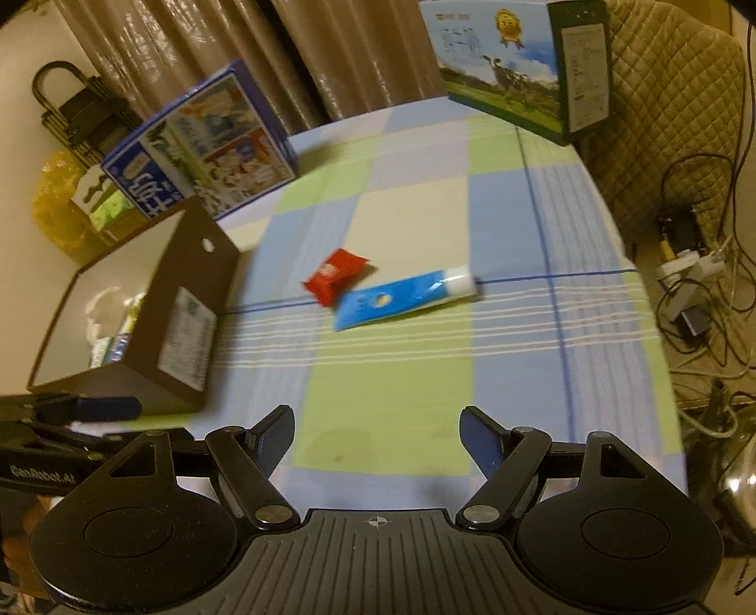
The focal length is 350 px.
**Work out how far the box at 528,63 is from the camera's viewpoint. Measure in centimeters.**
About 32.0 centimeters from the camera.

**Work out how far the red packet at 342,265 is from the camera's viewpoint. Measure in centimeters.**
About 36.2 centimeters from the camera.

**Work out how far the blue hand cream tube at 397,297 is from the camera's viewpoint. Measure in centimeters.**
About 33.2 centimeters from the camera.

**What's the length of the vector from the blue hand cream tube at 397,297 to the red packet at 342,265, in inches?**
Looks like 2.8 inches.

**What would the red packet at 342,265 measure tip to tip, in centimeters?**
It's about 6.2 centimeters long.

